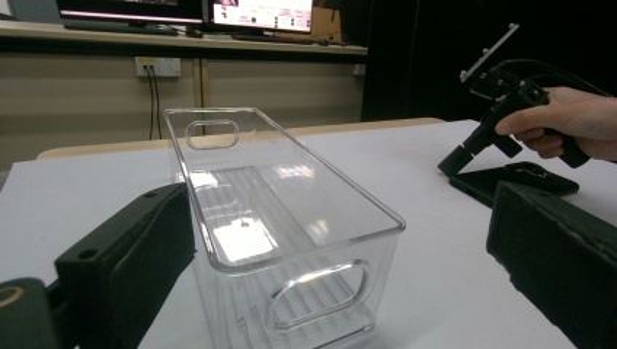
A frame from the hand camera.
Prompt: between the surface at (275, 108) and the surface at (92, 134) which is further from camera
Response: surface at (275, 108)

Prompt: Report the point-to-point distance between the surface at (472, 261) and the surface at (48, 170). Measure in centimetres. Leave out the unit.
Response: 43.8

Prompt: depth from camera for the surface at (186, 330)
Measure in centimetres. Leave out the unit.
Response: 18.6

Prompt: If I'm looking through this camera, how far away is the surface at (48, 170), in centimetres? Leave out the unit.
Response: 34.5

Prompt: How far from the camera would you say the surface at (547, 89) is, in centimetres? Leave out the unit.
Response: 35.5

